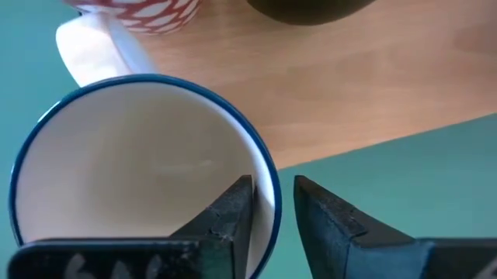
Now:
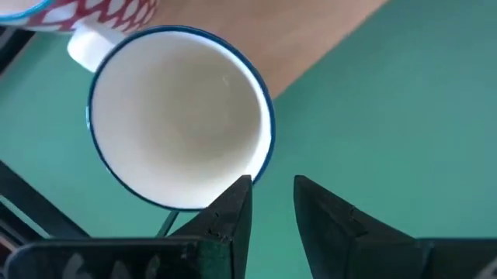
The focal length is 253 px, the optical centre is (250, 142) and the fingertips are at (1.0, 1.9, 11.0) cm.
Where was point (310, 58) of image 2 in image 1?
[324, 151]
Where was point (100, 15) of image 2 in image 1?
[123, 13]
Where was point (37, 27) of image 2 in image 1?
out of view
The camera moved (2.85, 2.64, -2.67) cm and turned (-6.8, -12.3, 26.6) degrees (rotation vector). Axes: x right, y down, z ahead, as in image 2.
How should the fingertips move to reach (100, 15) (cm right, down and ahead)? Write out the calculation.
In image 1: (123, 13)
Lens distortion: small
Corrected for the turn = (123, 13) rotated by (6.8, 12.3, -26.6) degrees = (132, 46)
Parallax in x = 132 - 100 = 32 px
Pixels from centre = 132 - 250 = -118 px
Depth = (focal length · move right - pixels from centre · move ahead) / parallax = (253 · 2.85 - (-118) · (-2.67)) / 32 = (721.05 - 315.06) / 32 = 405.99 / 32 = 12.7 cm
Right of the camera ≈ -7.7 cm
Down from the camera ≈ -6.5 cm
Offset = (right, down, depth) - fingertips = (-7.7, -6.5, 12.7) - (1.0, 1.9, 11.0) = (-8.7, -8.4, 1.7) cm
Between the fingers? no
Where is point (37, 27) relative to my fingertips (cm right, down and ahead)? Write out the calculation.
In image 1: out of view, so can't triangulate
Depth ≈ 11.4 cm
Right of the camera ≈ -9.8 cm
Down from the camera ≈ -5.3 cm
Offset = (right, down, depth) - fingertips = (-9.8, -5.3, 11.4) - (1.0, 1.9, 11.0) = (-10.8, -7.2, 0.4) cm
Between the fingers? no
